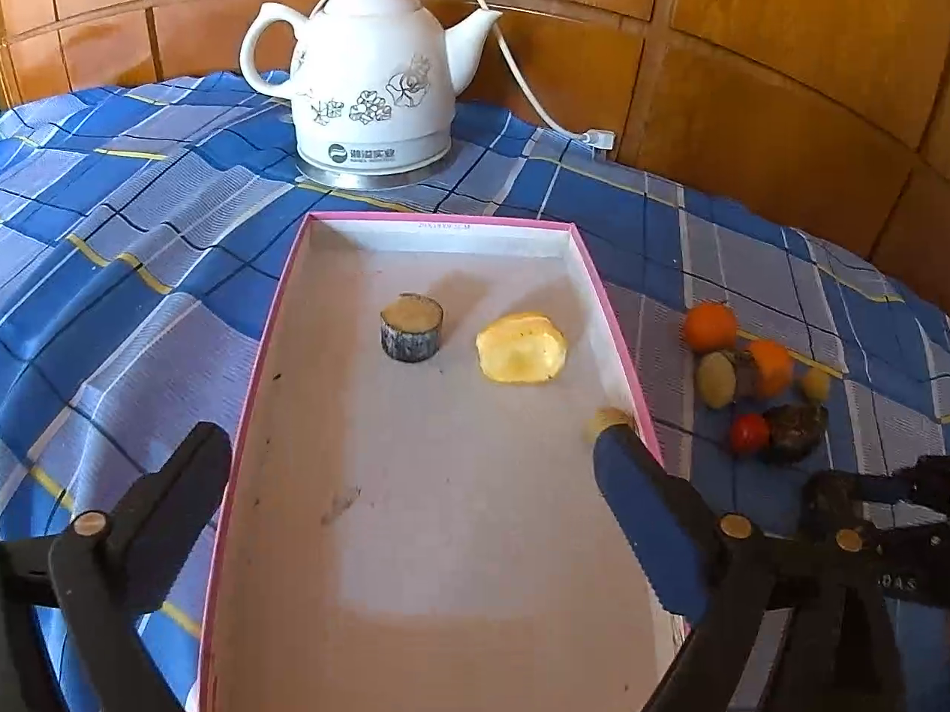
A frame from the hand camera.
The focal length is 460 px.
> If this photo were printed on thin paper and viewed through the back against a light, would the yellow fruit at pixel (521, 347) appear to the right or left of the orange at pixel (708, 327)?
right
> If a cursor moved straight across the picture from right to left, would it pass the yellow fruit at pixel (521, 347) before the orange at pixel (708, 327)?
no
